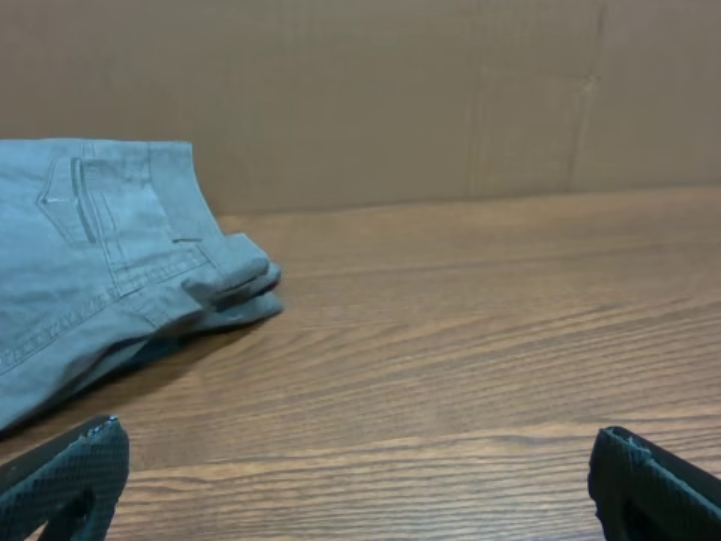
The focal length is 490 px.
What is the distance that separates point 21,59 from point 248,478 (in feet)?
1.609

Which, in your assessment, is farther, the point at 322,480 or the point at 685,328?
the point at 685,328

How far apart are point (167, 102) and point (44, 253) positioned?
0.925ft

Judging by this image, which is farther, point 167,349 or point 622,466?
point 167,349

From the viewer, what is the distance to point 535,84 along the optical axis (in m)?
0.582

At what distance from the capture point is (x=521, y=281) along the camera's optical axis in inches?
18.22

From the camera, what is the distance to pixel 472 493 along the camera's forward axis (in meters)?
0.271

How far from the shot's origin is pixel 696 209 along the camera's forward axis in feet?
1.974

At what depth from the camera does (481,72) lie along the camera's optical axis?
0.565 meters

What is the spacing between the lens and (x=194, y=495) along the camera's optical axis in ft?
0.898

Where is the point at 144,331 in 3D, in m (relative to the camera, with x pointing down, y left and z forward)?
(0.039, 0.139, 0.315)

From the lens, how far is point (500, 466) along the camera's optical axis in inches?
11.28

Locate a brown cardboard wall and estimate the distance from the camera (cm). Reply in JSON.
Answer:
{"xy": [482, 90], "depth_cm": 57.7}

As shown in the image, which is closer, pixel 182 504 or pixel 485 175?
pixel 182 504

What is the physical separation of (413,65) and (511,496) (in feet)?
1.495

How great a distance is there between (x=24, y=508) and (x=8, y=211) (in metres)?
0.344

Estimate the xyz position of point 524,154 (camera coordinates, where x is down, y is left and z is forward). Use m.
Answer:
(-0.150, -0.211, 0.626)

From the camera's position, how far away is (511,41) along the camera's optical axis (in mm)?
552
